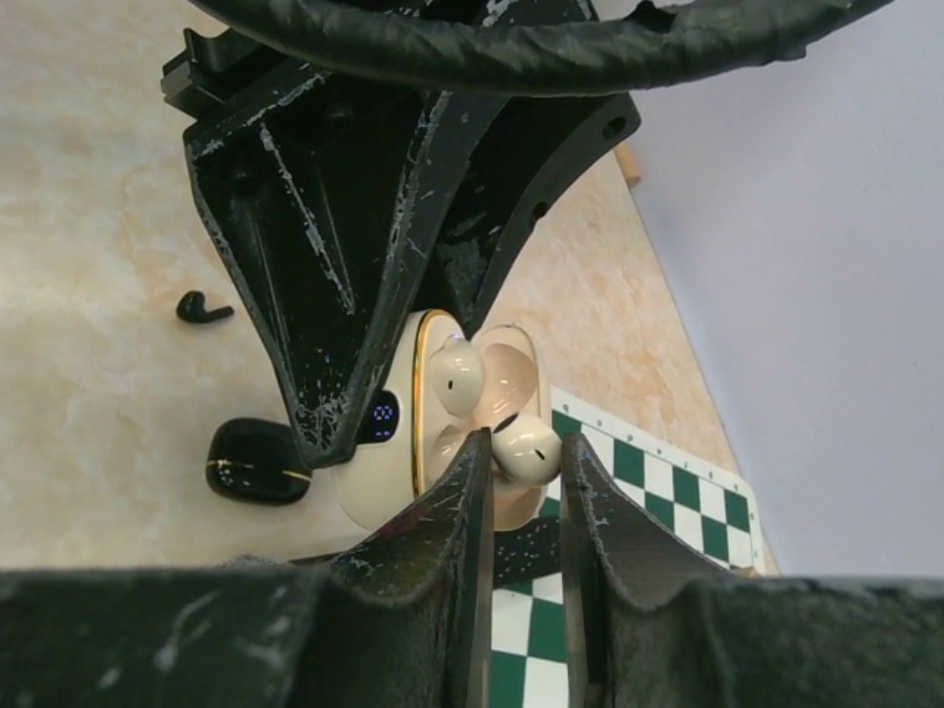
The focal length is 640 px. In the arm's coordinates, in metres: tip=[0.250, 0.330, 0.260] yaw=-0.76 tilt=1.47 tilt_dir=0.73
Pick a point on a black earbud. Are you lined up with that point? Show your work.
Black earbud: at (191, 310)
Where the gripper would land if lowered vertically: (532, 446)
Offset right in the picture ≈ -0.054 m
Offset up in the picture ≈ 0.149 m
Picture right, in the arm's axes = (cos(yaw), sin(yaw)) = (cos(-0.76), sin(-0.76)) = (0.725, -0.689)
Picture up, in the arm's axes = (-sin(yaw), cos(yaw)) = (0.689, 0.725)
Move = offset right × picture right + offset up × picture up = -0.054 × (0.725, -0.689) + 0.149 × (0.689, 0.725) = (0.064, 0.145) m
New position = tip + move = (0.250, 0.330) + (0.064, 0.145) = (0.314, 0.475) m
Distance to move = √(0.064² + 0.145²) = 0.158 m
Lined up (within 0.02 m)? 0.158 ≥ 0.02, so no
